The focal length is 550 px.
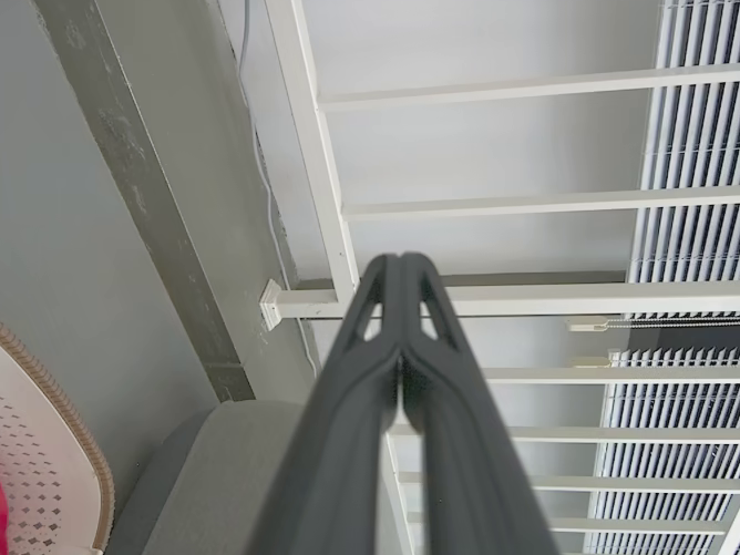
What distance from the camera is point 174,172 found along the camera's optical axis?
733 mm

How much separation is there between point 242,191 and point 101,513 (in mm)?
569

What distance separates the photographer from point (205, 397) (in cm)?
94.8

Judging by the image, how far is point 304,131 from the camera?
2.552 feet

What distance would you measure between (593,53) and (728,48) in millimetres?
238

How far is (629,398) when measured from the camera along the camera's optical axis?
44.61 inches

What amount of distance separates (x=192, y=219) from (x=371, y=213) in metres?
0.275

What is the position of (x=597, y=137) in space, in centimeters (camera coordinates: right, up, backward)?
(42.4, 26.1, -98.9)

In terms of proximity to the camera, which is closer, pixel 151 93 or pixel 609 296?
pixel 151 93

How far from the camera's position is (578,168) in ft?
3.387

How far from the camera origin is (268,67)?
37.72 inches

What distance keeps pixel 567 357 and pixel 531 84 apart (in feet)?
2.039

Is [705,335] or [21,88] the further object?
[705,335]

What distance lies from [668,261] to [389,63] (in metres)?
0.595

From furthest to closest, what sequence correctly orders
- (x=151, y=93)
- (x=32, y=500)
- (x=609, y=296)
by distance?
(x=609, y=296) → (x=151, y=93) → (x=32, y=500)

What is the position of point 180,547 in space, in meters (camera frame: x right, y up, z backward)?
(-0.205, -0.290, -0.599)

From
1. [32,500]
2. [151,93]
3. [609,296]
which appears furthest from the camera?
[609,296]

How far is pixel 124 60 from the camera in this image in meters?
0.624

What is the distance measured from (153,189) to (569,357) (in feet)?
2.791

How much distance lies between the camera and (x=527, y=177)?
106.0 centimetres

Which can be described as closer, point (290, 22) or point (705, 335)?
point (290, 22)

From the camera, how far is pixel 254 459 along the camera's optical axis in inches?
26.81

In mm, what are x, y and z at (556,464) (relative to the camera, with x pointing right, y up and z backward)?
(452, -453, -1334)
